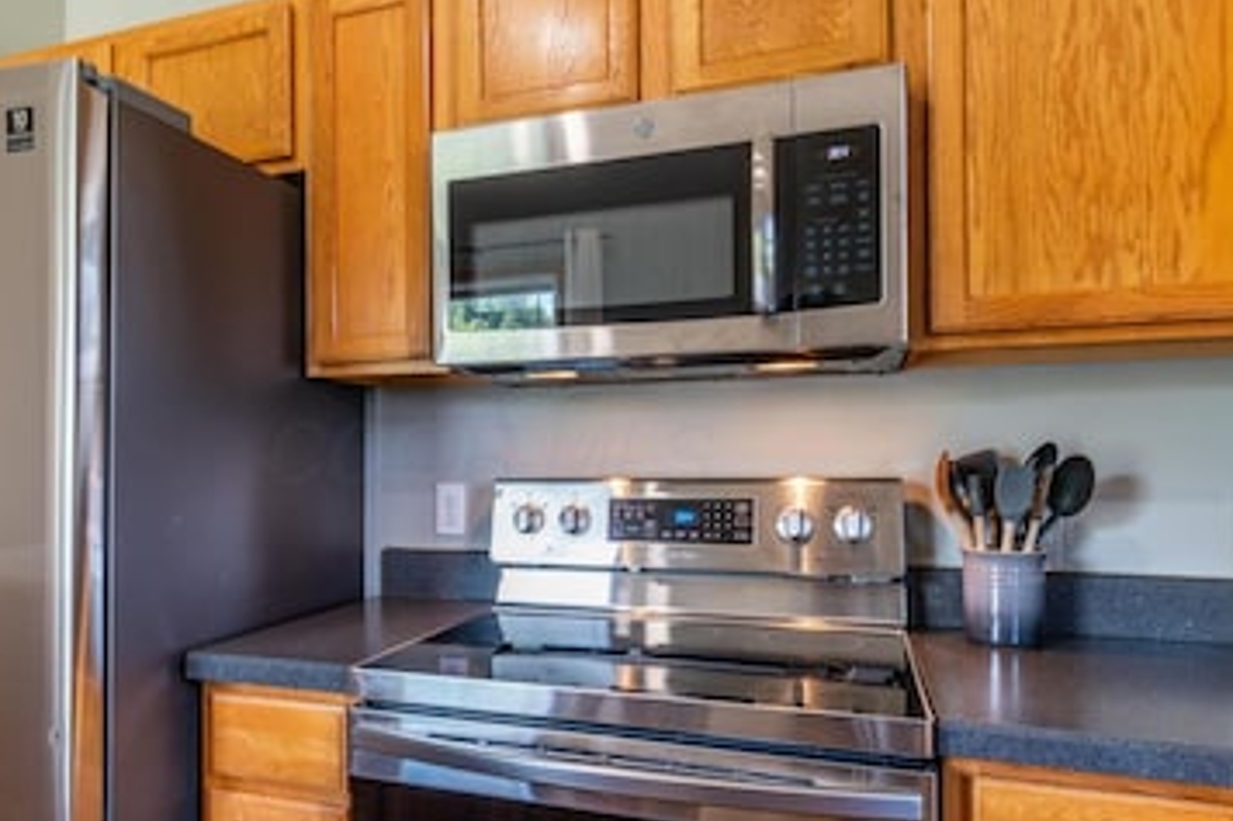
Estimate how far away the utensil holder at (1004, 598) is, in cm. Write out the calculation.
Edges: (1004, 551), (1004, 647)
Real size ≈ 15.8 cm
Size in pixels = 647 - 551 = 96 px
Focal length ≈ 930 px
Depth = focal length * real size / size in pixels = 930 * 15.8 / 96 = 153.1 cm
